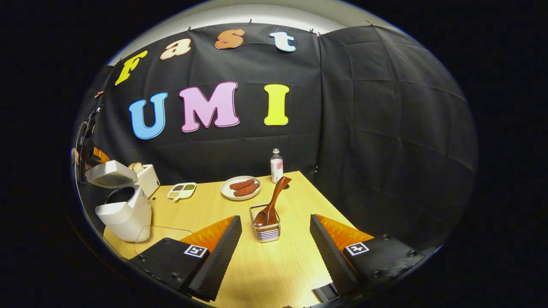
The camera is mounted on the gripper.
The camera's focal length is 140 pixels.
**I want to know how far the spot at pixel 382,116 is from the camera. I need it in inches. Use a full sentence.**
The estimated depth of the spot at pixel 382,116 from the camera is 22.9 in.

**I want to know how far the spot at pixel 367,217 is from the camera. I need it in inches. Use a full sentence.**
The estimated depth of the spot at pixel 367,217 from the camera is 27.6 in.

**I want to know how far the spot at pixel 314,105 is from the camera. I need it in inches. Use a full sentence.**
The estimated depth of the spot at pixel 314,105 from the camera is 37.2 in.

**I want to know how far the spot at pixel 172,200 is from the camera. I need it in inches. Use a full sentence.**
The estimated depth of the spot at pixel 172,200 from the camera is 20.6 in.

**I want to know how far the spot at pixel 303,147 is from the camera. I need it in inches. Use a full sentence.**
The estimated depth of the spot at pixel 303,147 from the camera is 39.9 in.

